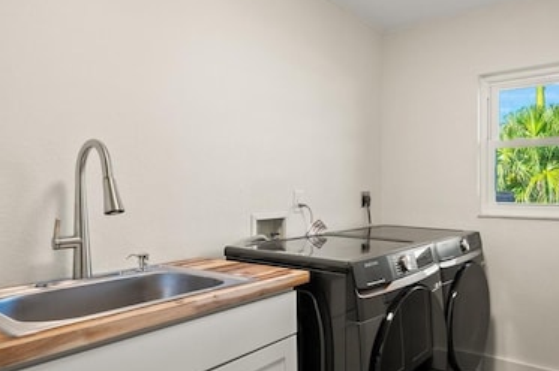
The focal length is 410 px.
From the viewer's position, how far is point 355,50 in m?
2.79

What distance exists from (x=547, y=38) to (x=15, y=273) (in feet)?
9.08

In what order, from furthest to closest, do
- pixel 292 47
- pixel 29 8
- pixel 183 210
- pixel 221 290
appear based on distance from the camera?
pixel 292 47 → pixel 183 210 → pixel 29 8 → pixel 221 290

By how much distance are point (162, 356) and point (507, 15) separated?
2610 millimetres

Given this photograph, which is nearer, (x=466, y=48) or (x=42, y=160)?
(x=42, y=160)

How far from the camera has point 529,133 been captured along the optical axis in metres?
2.35

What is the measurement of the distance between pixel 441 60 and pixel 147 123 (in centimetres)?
197

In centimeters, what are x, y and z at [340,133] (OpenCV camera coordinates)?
(42, -34, 266)

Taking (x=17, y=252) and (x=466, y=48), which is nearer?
(x=17, y=252)

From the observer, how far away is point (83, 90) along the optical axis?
1594 mm

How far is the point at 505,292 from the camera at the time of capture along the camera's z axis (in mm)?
2340

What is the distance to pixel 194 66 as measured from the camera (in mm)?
1898

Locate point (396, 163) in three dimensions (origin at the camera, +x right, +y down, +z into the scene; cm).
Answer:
(88, -16, 291)

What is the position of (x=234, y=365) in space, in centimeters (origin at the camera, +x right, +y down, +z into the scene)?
(-12, 54, 125)

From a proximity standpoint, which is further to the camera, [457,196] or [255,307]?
[457,196]

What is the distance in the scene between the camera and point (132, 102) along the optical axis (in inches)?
67.3

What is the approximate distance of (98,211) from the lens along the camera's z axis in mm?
1608

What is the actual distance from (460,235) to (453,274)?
0.31 metres

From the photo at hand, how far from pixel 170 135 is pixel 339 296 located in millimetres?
964

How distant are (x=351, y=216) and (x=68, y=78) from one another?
5.74ft

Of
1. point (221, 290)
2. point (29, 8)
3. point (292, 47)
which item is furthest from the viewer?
point (292, 47)

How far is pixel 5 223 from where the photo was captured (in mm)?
1425

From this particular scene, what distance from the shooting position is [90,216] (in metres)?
1.59
